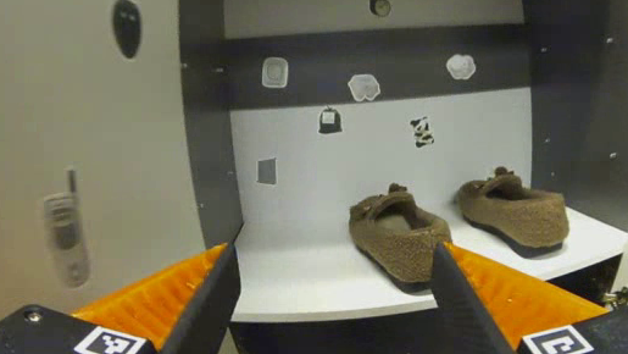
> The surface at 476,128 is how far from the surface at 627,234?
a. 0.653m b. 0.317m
b. 0.317m
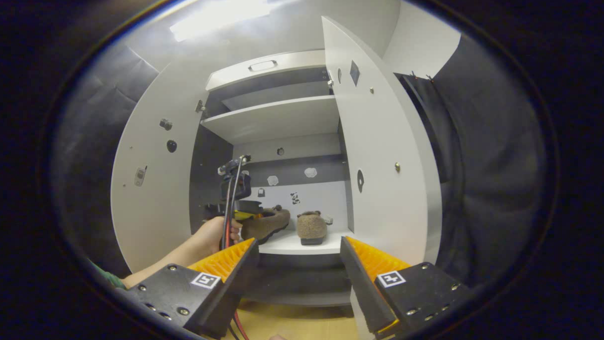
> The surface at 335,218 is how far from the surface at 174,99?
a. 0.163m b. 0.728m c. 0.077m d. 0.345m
b. 0.728m
